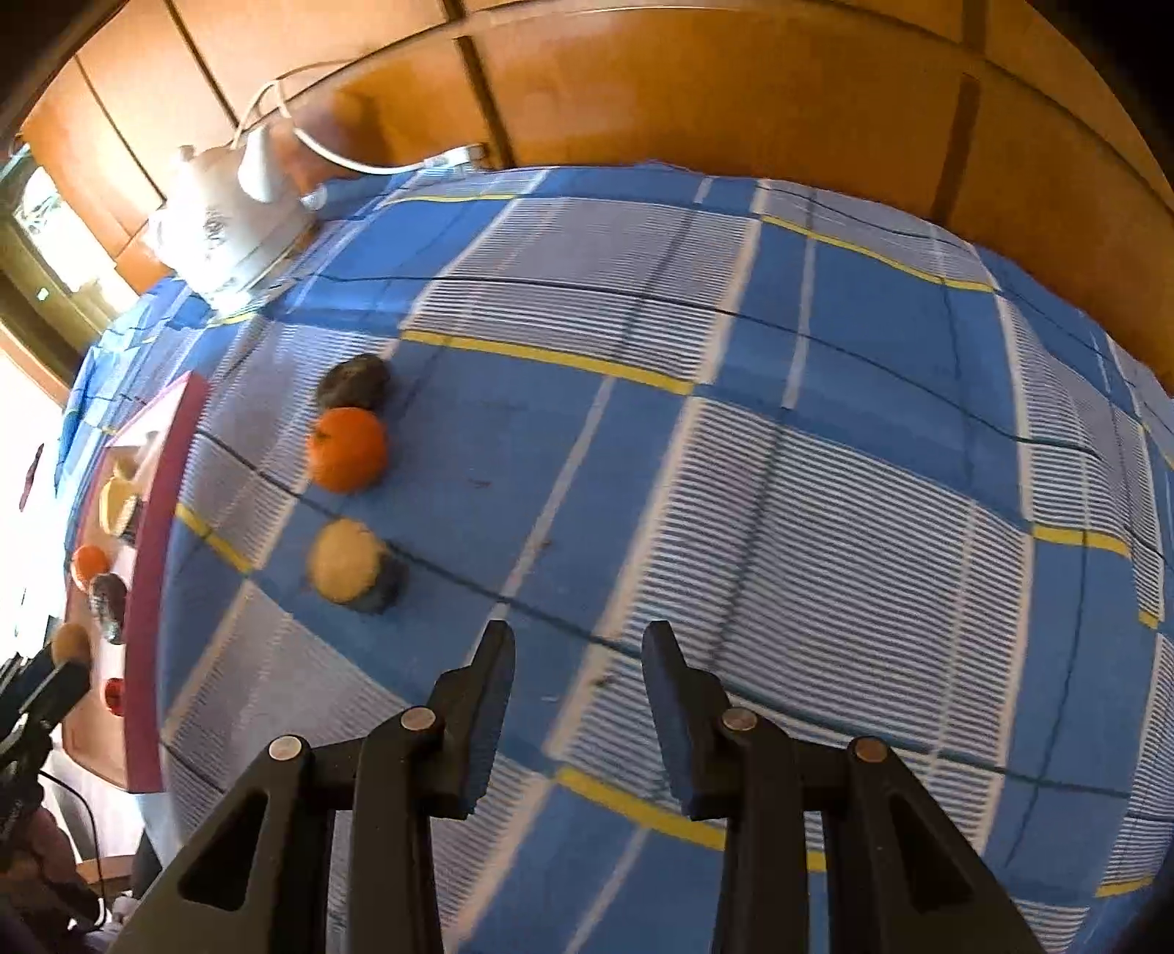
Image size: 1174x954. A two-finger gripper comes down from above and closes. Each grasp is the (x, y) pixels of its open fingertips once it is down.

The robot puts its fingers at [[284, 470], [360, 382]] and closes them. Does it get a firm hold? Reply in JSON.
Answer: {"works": false, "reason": "misses"}

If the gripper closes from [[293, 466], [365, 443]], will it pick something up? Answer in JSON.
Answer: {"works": false, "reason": "finger_hits_object"}

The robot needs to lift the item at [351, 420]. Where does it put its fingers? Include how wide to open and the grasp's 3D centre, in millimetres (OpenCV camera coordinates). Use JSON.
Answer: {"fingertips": [[318, 513], [401, 410]], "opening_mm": 61, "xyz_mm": [-100, -23, 188]}

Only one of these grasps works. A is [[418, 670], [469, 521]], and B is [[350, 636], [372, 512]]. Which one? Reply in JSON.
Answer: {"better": "B", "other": "misses"}

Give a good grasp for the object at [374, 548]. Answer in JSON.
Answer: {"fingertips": [[339, 633], [392, 512]]}

